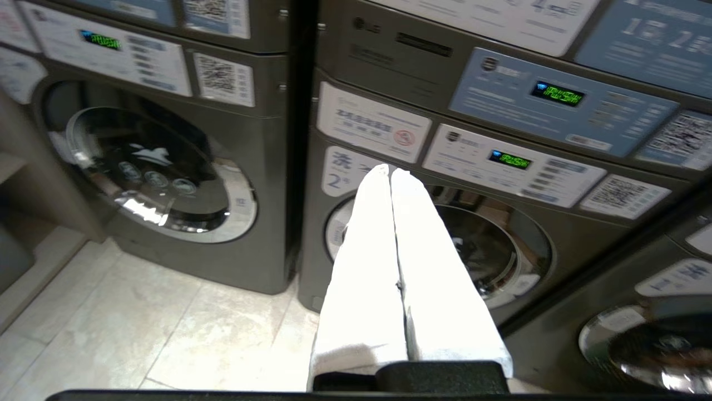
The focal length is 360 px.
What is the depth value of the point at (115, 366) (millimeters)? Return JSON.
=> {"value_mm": 1182}
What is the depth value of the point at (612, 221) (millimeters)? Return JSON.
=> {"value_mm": 688}
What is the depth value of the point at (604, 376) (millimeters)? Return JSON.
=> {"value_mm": 1130}
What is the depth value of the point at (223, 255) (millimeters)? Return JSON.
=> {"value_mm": 1179}
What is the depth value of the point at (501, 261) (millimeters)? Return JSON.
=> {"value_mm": 865}
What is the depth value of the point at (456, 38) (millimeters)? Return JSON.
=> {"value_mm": 486}
